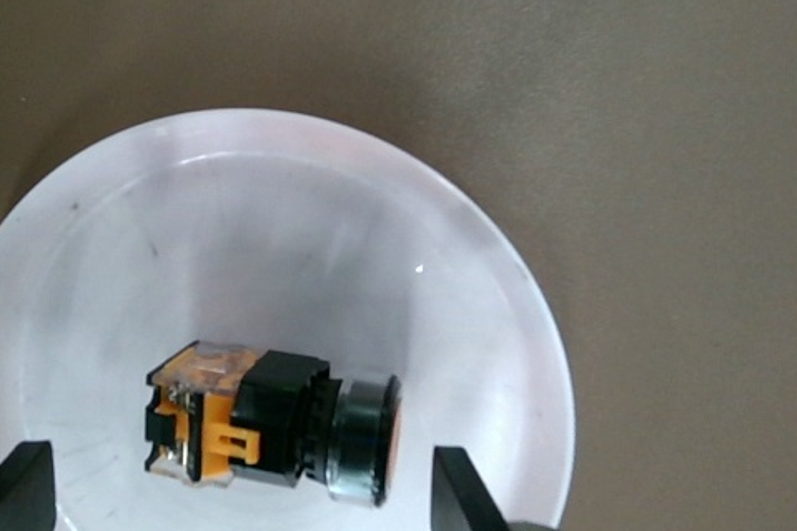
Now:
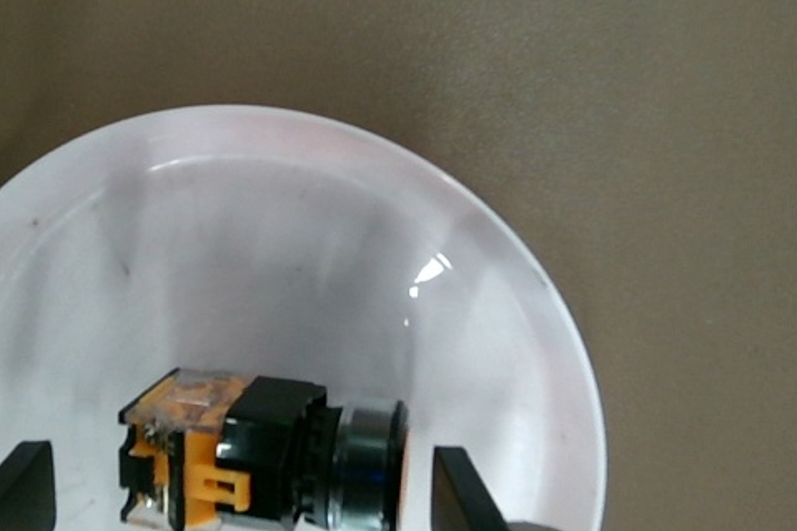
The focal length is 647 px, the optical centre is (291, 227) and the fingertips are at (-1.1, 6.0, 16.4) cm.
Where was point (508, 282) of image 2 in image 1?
[495, 275]
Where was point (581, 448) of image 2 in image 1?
[554, 426]
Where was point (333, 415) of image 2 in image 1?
[334, 385]
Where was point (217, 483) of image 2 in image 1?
[230, 439]
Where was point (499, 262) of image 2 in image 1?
[488, 257]
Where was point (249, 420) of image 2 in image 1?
[260, 386]
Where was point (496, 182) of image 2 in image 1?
[489, 185]
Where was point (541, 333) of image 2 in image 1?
[523, 322]
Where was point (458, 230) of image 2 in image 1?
[452, 227]
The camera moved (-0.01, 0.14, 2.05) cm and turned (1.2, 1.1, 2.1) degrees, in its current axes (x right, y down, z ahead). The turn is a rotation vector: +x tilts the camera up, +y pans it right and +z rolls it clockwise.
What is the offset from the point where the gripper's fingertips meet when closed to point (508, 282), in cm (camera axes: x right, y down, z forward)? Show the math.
In image 1: (495, 275)
Lens distortion: small
Corrected for the turn = (495, 275) rotated by (-1.2, -1.1, -2.1) degrees = (484, 281)
Shift in x = 484 - 508 = -24 px
Pixels from centre = 484 - 291 = 193 px
Depth = (focal length × move right - pixels from centre × move ahead) / shift = (647 × (-0.01) - 193 × 2.05) / (-24) = (-6.47 - 395.65) / (-24) = -402.12 / (-24) = 16.8 cm
Right of the camera = (x - centre x) × depth / focal length = (508 - 291) × 16.8 / 647 = 5.6 cm
Down from the camera = (y - centre y) × depth / focal length = (282 - 227) × 16.8 / 647 = 1.4 cm
Offset = (right, down, depth) - fingertips = (5.6, 1.4, 16.8) - (-1.1, 6.0, 16.4) = (6.7, -4.6, 0.4) cm
Between the fingers? no
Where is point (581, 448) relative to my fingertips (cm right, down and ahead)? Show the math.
In image 1: (554, 426)
Lens distortion: small
Corrected for the turn = (554, 426) rotated by (-1.2, -1.1, -2.1) degrees = (549, 430)
Shift in x = 549 - 581 = -32 px
Pixels from centre = 549 - 291 = 258 px
Depth = (focal length × move right - pixels from centre × move ahead) / shift = (647 × (-0.01) - 258 × 2.05) / (-32) = (-6.47 - 528.9) / (-32) = -535.37 / (-32) = 16.7 cm
Right of the camera = (x - centre x) × depth / focal length = (581 - 291) × 16.7 / 647 = 7.5 cm
Down from the camera = (y - centre y) × depth / focal length = (448 - 227) × 16.7 / 647 = 5.7 cm
Offset = (right, down, depth) - fingertips = (7.5, 5.7, 16.7) - (-1.1, 6.0, 16.4) = (8.6, -0.3, 0.3) cm
Between the fingers? no
